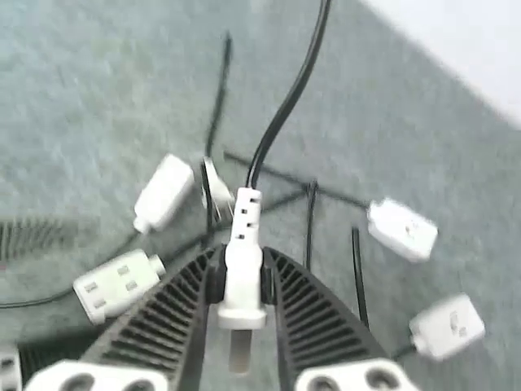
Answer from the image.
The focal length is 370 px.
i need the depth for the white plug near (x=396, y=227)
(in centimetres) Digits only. 30.2
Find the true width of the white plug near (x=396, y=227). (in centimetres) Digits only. 3.8
